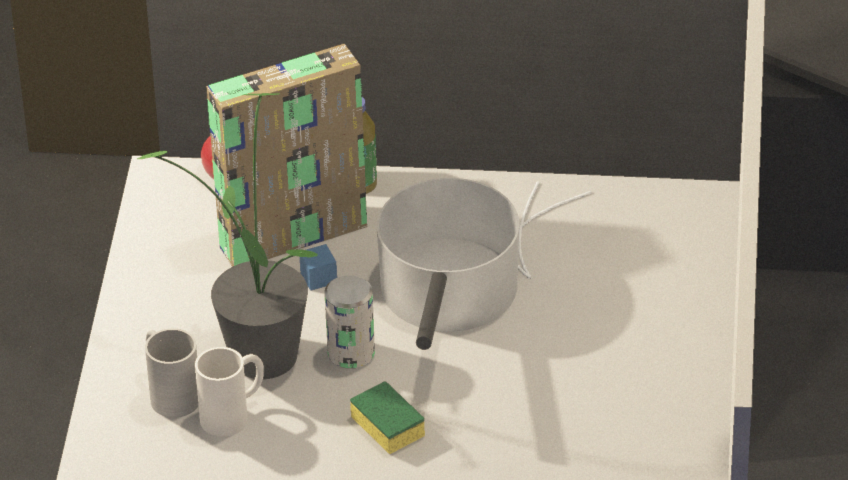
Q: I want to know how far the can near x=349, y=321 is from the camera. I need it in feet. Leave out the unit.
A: 16.1
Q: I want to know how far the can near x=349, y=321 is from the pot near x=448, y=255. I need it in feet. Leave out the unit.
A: 0.9
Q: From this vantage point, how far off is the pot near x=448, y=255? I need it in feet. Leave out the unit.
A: 16.8
